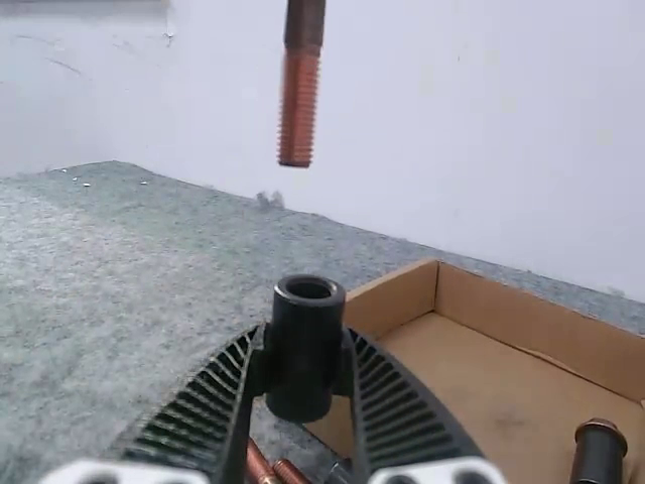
(1) Does the camera see point (558, 229) from a shorter distance than point (15, 150)?
Solution: Yes
(2) What is the distance between the camera and point (523, 121) (cm)?
Solution: 38.6cm
(3) I need to know: is point (449, 57) over 91cm from the camera?
Solution: No
(4) Say which is more distant from the camera: point (23, 247) or point (60, 177).
Solution: Point (60, 177)
(5) From the viewpoint of this shot, is point (93, 278) under 50cm away?
Solution: Yes
